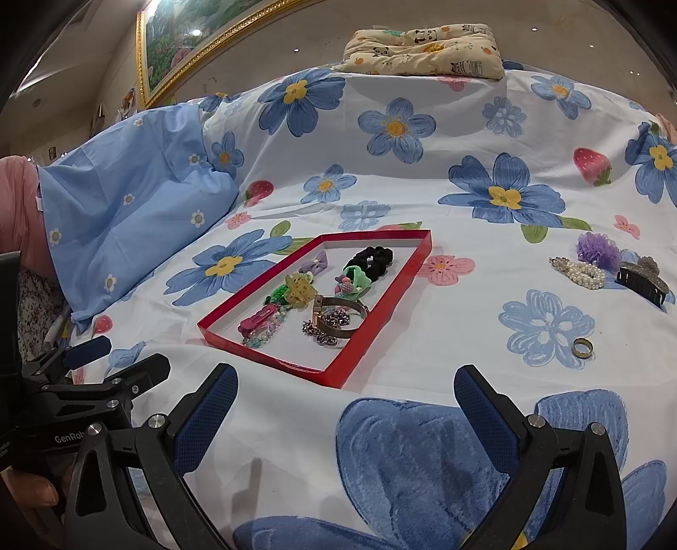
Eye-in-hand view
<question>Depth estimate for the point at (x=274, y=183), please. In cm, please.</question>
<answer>It's roughly 71.0 cm from the lens.</answer>
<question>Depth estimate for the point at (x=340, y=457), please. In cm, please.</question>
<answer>It's roughly 13.1 cm from the lens.</answer>
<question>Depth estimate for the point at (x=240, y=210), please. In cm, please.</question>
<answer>It's roughly 71.7 cm from the lens.</answer>
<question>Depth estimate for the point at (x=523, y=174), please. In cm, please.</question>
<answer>It's roughly 45.1 cm from the lens.</answer>
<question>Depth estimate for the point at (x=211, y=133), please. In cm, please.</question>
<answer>It's roughly 71.5 cm from the lens.</answer>
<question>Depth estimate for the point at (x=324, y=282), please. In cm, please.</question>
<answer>It's roughly 37.1 cm from the lens.</answer>
